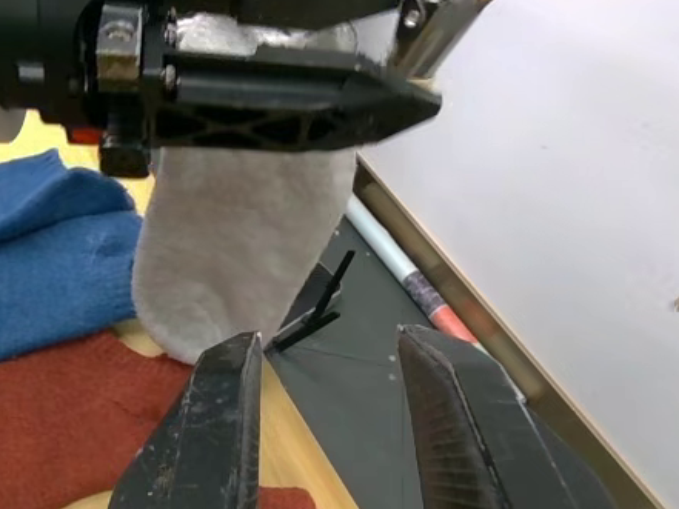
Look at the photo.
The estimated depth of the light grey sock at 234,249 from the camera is 26.0 cm.
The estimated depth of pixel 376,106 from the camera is 15.8 cm.
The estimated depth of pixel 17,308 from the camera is 29.9 cm.
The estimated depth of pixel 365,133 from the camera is 16.5 cm.
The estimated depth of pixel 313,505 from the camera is 27.9 cm.
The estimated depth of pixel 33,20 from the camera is 12.2 cm.
